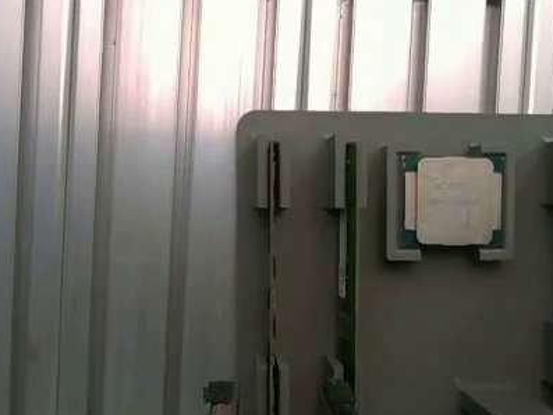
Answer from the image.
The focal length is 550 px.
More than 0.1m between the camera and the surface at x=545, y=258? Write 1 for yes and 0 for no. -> 1
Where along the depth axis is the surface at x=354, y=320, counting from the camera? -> 0.255m.
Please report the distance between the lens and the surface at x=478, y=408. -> 0.271m.
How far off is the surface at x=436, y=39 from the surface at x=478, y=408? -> 0.190m.
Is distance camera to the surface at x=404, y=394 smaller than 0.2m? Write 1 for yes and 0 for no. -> 0
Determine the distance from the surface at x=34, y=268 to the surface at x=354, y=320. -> 0.163m.
